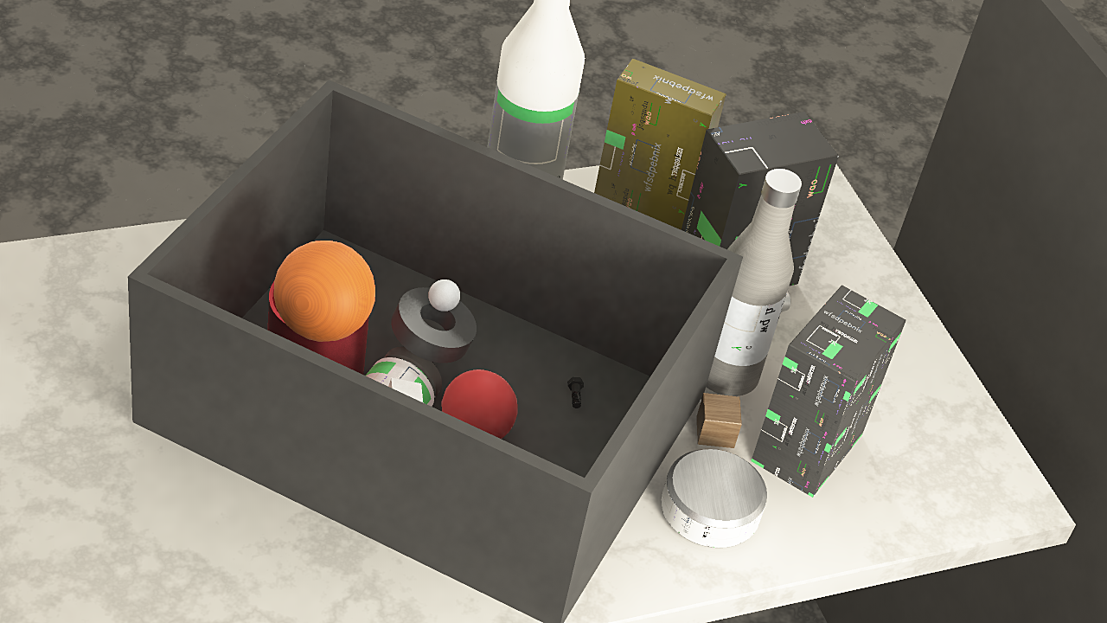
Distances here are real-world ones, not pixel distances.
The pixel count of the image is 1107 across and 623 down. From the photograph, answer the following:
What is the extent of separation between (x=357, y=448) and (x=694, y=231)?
449 millimetres

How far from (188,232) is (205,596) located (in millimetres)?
287

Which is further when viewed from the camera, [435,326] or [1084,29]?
[1084,29]

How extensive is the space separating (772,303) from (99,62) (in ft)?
5.897

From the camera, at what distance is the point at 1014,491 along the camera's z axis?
1.636 metres

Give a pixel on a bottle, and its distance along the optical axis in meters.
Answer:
(757, 288), 1.576 meters

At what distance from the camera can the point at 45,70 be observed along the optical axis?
3.039 meters

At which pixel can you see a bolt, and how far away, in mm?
(575,390), 1632 mm

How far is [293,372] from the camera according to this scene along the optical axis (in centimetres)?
141.6

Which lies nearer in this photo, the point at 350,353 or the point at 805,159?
the point at 350,353

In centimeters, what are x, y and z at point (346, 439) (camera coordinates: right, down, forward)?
(-16.0, 9.9, 143.7)

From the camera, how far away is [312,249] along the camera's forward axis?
1.482 metres

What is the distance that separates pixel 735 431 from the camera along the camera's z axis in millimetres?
1610

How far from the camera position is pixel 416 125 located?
1.612 m

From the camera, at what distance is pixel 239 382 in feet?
4.772

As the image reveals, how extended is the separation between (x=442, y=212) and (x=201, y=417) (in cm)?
29.9

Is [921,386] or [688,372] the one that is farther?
[921,386]

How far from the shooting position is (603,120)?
123.85 inches

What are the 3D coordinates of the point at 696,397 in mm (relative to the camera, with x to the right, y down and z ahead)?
(126, 76, 1636)
